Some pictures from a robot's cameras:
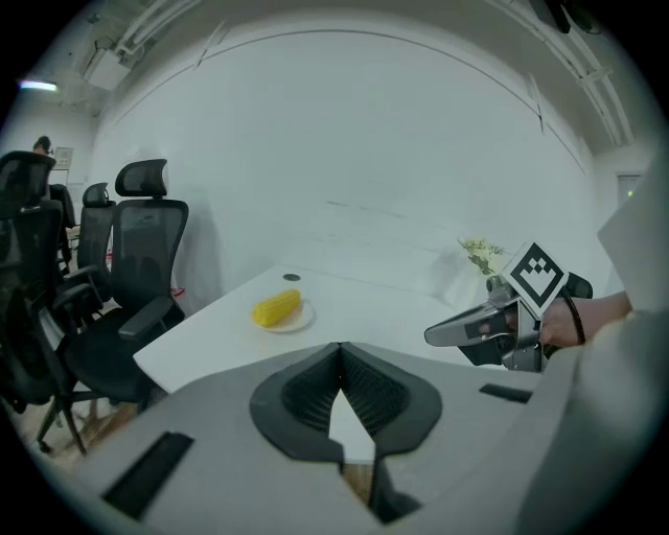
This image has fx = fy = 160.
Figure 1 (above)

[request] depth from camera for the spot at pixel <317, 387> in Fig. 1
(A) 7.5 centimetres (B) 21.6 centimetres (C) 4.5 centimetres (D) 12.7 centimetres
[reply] A
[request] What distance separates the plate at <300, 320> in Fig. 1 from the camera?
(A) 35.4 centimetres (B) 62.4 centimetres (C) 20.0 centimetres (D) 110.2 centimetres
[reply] A
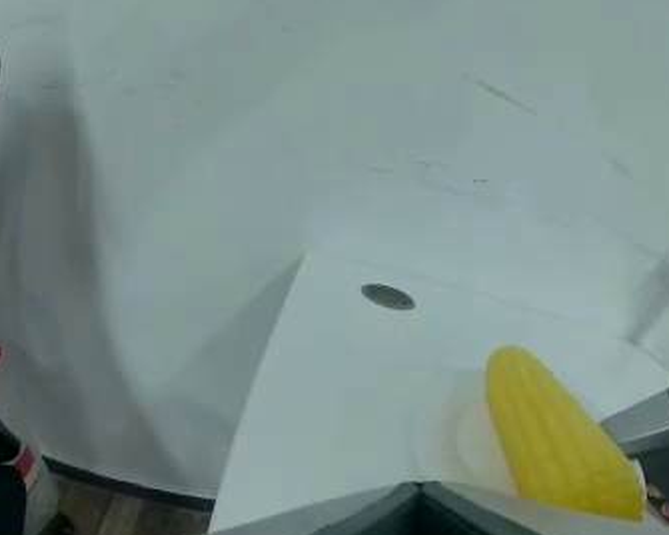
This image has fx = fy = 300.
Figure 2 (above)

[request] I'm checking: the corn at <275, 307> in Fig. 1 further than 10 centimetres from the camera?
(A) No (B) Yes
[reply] B
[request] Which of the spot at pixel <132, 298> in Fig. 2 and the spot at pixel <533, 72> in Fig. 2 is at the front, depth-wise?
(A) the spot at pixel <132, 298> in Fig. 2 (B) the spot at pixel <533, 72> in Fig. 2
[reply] B
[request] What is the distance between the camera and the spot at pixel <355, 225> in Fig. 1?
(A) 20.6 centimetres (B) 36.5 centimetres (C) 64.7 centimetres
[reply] C
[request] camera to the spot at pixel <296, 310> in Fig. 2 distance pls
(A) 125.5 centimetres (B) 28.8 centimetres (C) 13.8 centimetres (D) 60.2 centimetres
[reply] B
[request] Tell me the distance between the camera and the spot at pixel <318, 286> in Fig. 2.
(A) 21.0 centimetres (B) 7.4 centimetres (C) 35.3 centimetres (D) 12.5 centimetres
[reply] C
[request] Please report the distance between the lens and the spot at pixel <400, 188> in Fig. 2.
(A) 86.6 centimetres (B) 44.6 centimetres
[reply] B
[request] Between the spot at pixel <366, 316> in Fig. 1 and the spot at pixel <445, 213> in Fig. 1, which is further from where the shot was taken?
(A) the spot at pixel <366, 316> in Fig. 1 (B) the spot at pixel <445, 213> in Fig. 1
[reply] B
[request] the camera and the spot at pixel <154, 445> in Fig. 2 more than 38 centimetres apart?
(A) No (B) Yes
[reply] B
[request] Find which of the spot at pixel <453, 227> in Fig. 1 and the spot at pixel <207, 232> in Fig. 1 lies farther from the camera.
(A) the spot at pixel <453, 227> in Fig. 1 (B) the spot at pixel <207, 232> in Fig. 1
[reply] B
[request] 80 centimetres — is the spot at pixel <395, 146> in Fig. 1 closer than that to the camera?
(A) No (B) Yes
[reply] B
